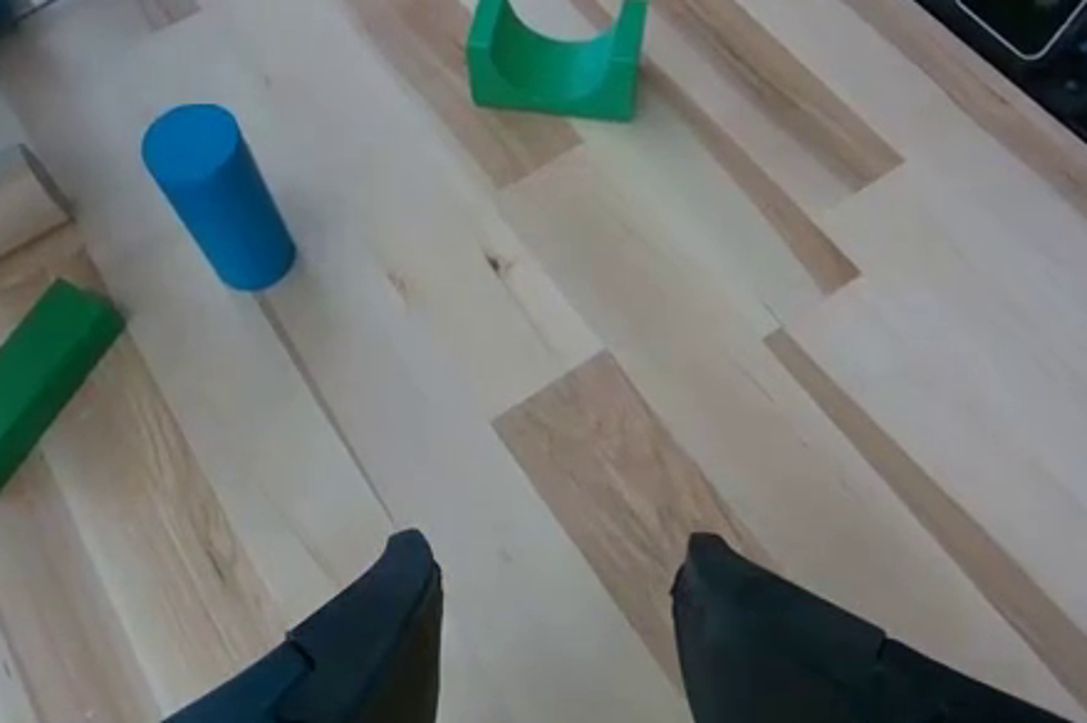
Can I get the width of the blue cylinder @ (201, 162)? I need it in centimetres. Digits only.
2.7
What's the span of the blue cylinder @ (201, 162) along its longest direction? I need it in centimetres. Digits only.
6.4
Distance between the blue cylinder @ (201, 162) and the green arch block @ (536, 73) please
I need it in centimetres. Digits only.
13.1
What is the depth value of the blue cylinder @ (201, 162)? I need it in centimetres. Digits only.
23.0
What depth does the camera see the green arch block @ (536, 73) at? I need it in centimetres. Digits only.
29.4
